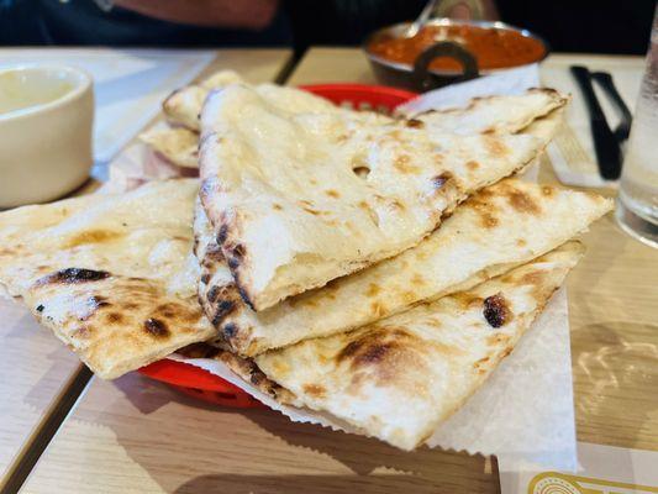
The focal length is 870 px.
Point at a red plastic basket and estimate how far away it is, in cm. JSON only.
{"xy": [210, 380], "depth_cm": 41.4}
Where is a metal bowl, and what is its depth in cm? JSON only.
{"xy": [430, 53], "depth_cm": 64.8}
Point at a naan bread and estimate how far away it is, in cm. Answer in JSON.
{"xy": [403, 276], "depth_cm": 43.7}
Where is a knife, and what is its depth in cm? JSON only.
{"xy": [599, 129], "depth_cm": 64.4}
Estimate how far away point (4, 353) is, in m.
0.477
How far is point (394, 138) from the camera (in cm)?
49.8
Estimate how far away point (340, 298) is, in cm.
42.7
